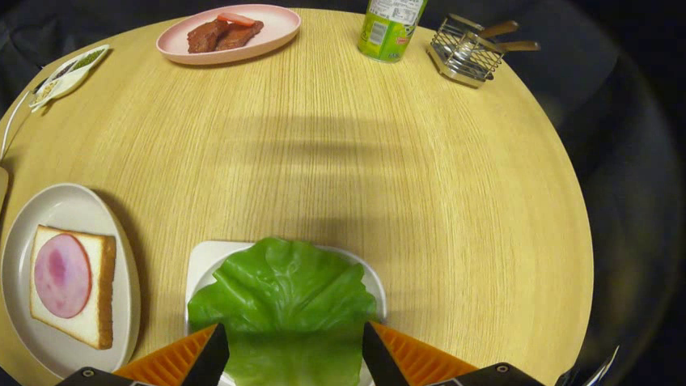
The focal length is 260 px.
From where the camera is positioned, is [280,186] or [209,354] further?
[280,186]

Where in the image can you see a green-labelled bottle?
[392, 13]

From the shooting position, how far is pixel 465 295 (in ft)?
0.627

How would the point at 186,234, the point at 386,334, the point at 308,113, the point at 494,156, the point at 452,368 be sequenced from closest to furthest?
the point at 452,368 → the point at 386,334 → the point at 186,234 → the point at 308,113 → the point at 494,156

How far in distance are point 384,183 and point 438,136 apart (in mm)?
101

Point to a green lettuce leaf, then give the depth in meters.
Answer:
(289,327), 0.136 meters

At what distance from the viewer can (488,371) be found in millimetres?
68

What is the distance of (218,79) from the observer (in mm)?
256

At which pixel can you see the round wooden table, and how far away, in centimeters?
(418,189), 22.8 centimeters

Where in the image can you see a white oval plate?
(54, 205)

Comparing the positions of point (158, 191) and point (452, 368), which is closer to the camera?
point (452, 368)

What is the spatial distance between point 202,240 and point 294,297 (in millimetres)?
88

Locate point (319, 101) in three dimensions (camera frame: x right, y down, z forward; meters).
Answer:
(-0.020, -0.108, 0.258)

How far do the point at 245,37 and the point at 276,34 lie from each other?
46 mm

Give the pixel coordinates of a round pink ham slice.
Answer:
[61, 275]

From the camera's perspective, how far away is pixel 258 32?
1.026 ft

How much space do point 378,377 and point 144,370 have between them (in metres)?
0.110

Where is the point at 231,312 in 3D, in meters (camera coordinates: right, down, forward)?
(-0.066, 0.083, 0.135)

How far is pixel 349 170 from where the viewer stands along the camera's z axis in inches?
8.78

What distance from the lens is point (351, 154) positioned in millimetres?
231

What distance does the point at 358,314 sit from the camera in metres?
0.150

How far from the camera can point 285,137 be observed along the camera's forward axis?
228 millimetres

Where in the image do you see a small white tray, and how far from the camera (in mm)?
(201, 258), 165 mm
